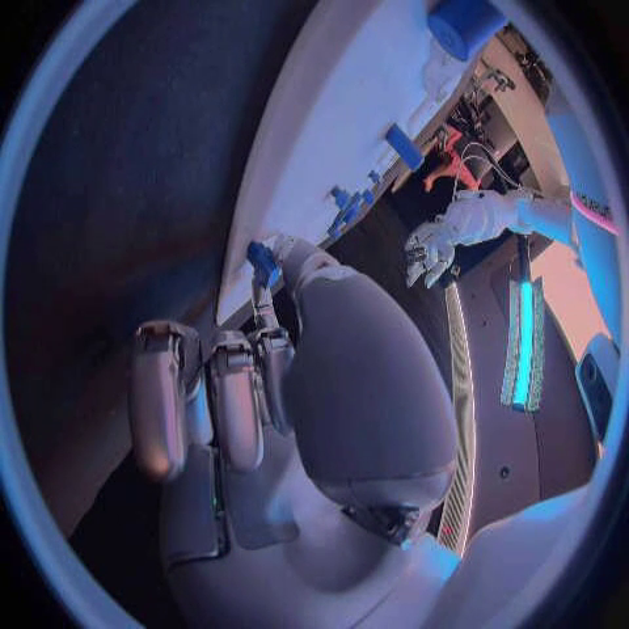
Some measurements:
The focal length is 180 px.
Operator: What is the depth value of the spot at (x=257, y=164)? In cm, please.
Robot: 6.6 centimeters
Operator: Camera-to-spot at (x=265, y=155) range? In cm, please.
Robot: 6.2 centimeters
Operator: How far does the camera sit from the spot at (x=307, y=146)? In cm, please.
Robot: 6.4 centimeters
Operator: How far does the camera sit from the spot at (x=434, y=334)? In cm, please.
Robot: 146.2 centimeters
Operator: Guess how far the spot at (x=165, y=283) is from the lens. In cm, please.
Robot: 7.6 centimeters
